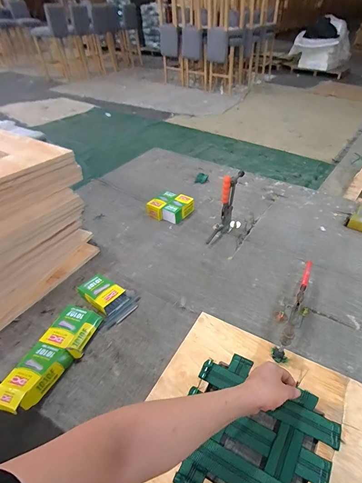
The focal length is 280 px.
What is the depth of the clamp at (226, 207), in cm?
94.1
